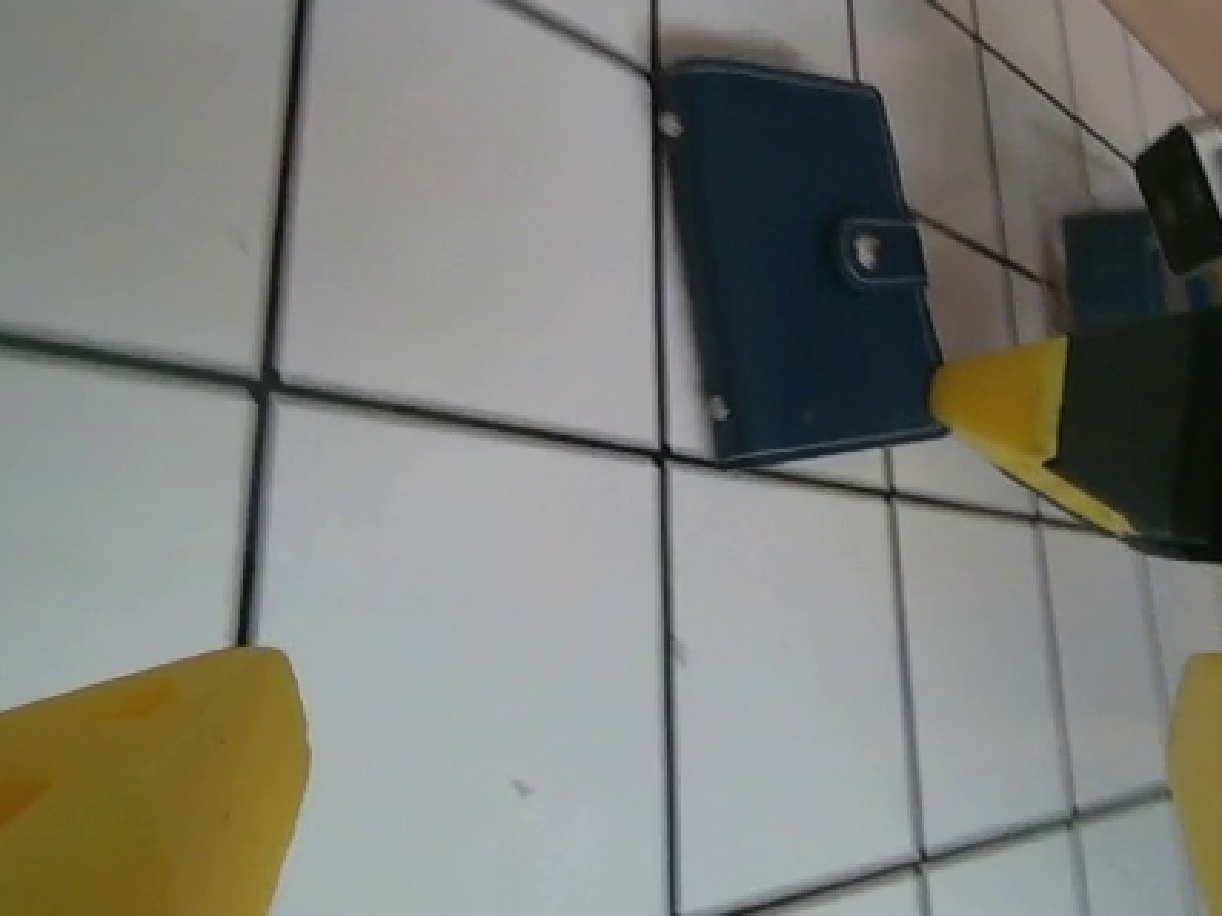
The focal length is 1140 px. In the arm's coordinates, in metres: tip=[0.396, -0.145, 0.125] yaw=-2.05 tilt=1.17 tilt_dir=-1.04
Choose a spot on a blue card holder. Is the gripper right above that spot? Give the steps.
Blue card holder: at (788, 198)
Going straight down, the gripper lands at: (101, 742)
Error right in the image ≈ 0.139 m
Error up in the image ≈ 0.141 m
Image right, in the arm's axes = (cos(yaw), sin(yaw)) = (cos(-2.05), sin(-2.05)) = (-0.461, -0.887)
Image up, in the arm's axes = (-sin(yaw), cos(yaw)) = (0.887, -0.461)
Move = error right · image right + error up · image up = 0.139 · (-0.461, -0.887) + 0.141 · (0.887, -0.461) = (0.061, -0.188) m
Target = tip + move = (0.396, -0.145) + (0.061, -0.188) = (0.457, -0.333) m
Distance to move = √(0.061² + (-0.188)²) = 0.198 m
Lined up (within 0.02 m)? 0.198 ≥ 0.02, so no
